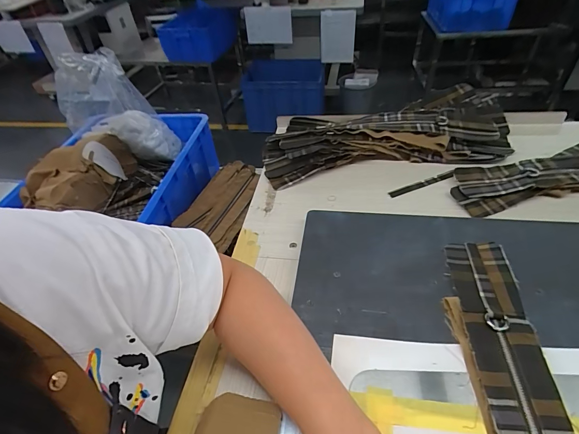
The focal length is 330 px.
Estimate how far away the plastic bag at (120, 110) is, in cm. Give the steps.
Opposite edges: (64, 52), (145, 159)
Actual size ≈ 36.0 cm
Apparent size = √((145 - 64)² + (159 - 52)²) = 134 px
Depth = focal length × actual size / apparent size = 330 × 36.0 / 134 = 88.7 cm
